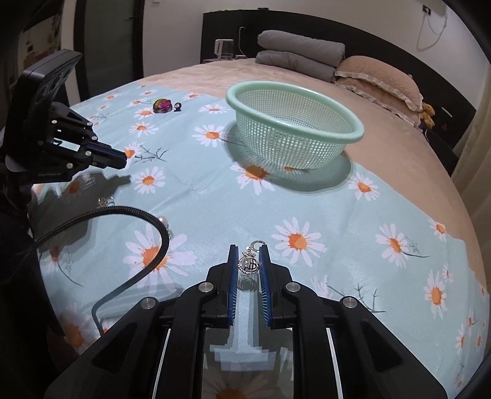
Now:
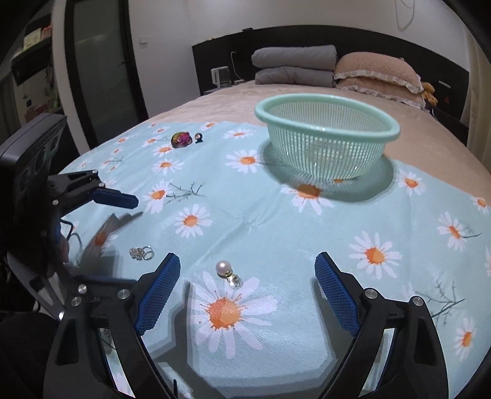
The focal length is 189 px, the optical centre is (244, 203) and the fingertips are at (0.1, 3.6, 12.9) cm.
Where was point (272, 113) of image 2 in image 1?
[241, 98]
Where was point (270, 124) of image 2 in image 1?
[235, 108]
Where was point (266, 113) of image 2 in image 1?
[234, 97]
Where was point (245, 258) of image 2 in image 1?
[181, 217]
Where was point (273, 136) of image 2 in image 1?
[238, 119]
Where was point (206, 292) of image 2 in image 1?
[145, 239]
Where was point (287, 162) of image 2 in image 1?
[246, 143]
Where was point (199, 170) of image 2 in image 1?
[168, 138]
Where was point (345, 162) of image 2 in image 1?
[299, 154]
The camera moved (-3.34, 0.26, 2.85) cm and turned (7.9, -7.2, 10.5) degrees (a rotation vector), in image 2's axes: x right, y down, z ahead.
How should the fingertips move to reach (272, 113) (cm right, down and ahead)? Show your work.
In image 1: (241, 98)
Lens distortion: too large to triangulate
Estimated depth ≈ 27.3 cm
Right of the camera ≈ 4.5 cm
Down from the camera ≈ -14.3 cm
Offset = (right, down, depth) - fingertips = (4.5, -14.3, 27.3) - (0.1, 3.6, 12.9) = (4.4, -17.9, 14.4) cm
Between the fingers? no
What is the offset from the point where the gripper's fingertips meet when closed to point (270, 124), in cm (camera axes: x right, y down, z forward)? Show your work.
In image 1: (235, 108)
Lens distortion: too large to triangulate
Estimated depth ≈ 19.0 cm
Right of the camera ≈ 2.8 cm
Down from the camera ≈ -8.6 cm
Offset = (right, down, depth) - fingertips = (2.8, -8.6, 19.0) - (0.1, 3.6, 12.9) = (2.7, -12.2, 6.1) cm
Between the fingers? no
